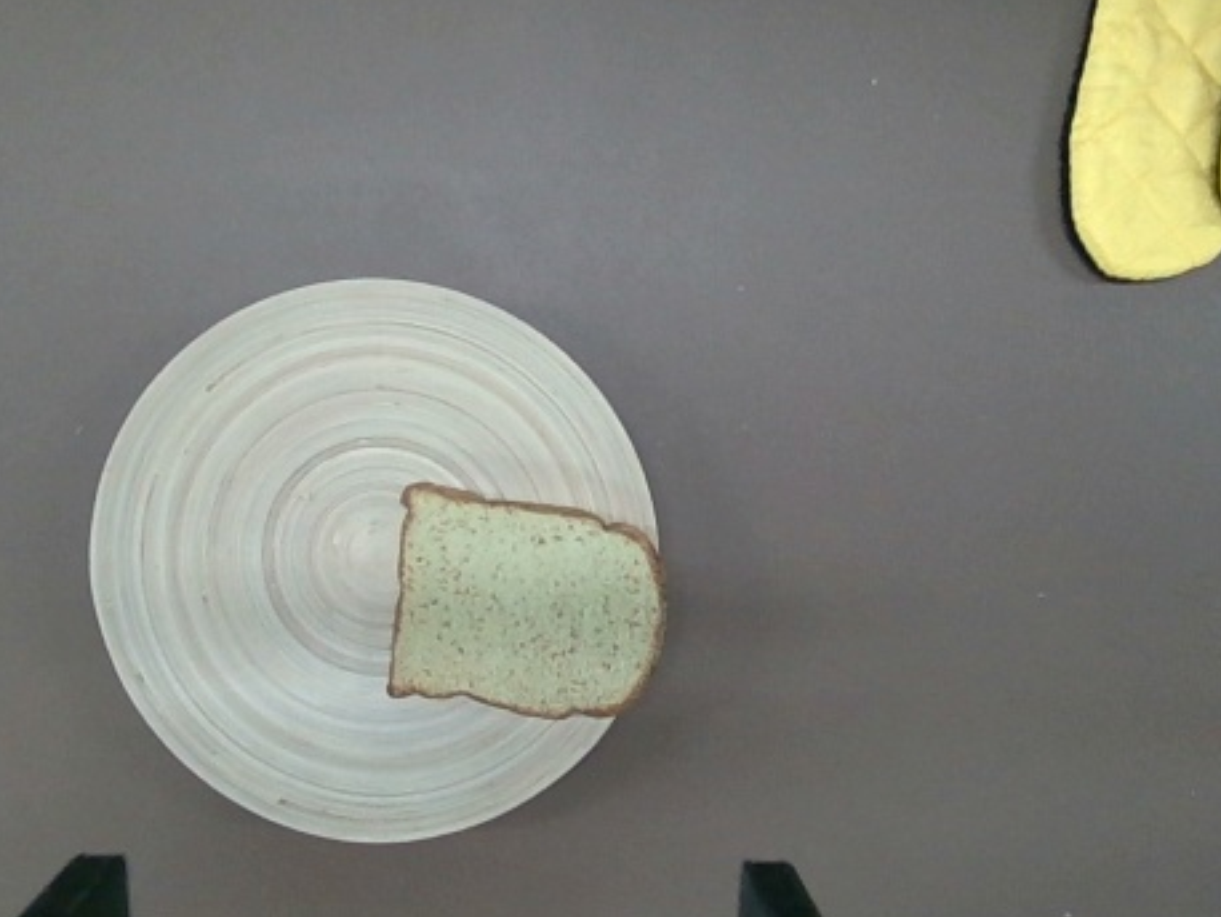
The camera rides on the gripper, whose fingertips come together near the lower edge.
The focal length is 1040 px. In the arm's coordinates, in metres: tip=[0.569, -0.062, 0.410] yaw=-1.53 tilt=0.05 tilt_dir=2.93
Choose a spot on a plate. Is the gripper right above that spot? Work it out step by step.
Plate: at (262, 465)
Where the gripper would land: (493, 514)
Error right in the image ≈ -0.124 m
Error up in the image ≈ 0.026 m
Image right, in the arm's axes = (cos(yaw), sin(yaw)) = (cos(-1.53), sin(-1.53)) = (0.041, -0.999)
Image up, in the arm's axes = (-sin(yaw), cos(yaw)) = (0.999, 0.041)
Move = error right × image right + error up × image up = -0.124 × (0.041, -0.999) + 0.026 × (0.999, 0.041) = (0.021, 0.125) m
New position = tip + move = (0.569, -0.062) + (0.021, 0.125) = (0.590, 0.063) m
Length of the move = √(0.021² + 0.125²) = 0.127 m
Lined up (within 0.02 m)? 0.127 ≥ 0.02, so no
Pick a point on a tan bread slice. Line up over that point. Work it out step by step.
Tan bread slice: at (529, 611)
Where the gripper would land: (493, 514)
Error right in the image ≈ 0.018 m
Error up in the image ≈ -0.050 m
Image right, in the arm's axes = (cos(yaw), sin(yaw)) = (cos(-1.53), sin(-1.53)) = (0.041, -0.999)
Image up, in the arm's axes = (-sin(yaw), cos(yaw)) = (0.999, 0.041)
Move = error right × image right + error up × image up = 0.018 × (0.041, -0.999) + (-0.050) × (0.999, 0.041) = (-0.049, -0.020) m
New position = tip + move = (0.569, -0.062) + (-0.049, -0.020) = (0.520, -0.082) m
Length of the move = √((-0.049)² + (-0.020)²) = 0.053 m
Lined up before moving (within 0.02 m)? 0.053 ≥ 0.02, so no
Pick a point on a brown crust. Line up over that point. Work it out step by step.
Brown crust: at (451, 494)
Where the gripper would land: (493, 514)
Error right in the image ≈ -0.022 m
Error up in the image ≈ 0.010 m
Image right, in the arm's axes = (cos(yaw), sin(yaw)) = (cos(-1.53), sin(-1.53)) = (0.041, -0.999)
Image up, in the arm's axes = (-sin(yaw), cos(yaw)) = (0.999, 0.041)
Move = error right × image right + error up × image up = -0.022 × (0.041, -0.999) + 0.010 × (0.999, 0.041) = (0.009, 0.022) m
New position = tip + move = (0.569, -0.062) + (0.009, 0.022) = (0.578, -0.040) m
Length of the move = √(0.009² + 0.022²) = 0.024 m
Lined up before moving (within 0.02 m)? 0.024 ≥ 0.02, so no
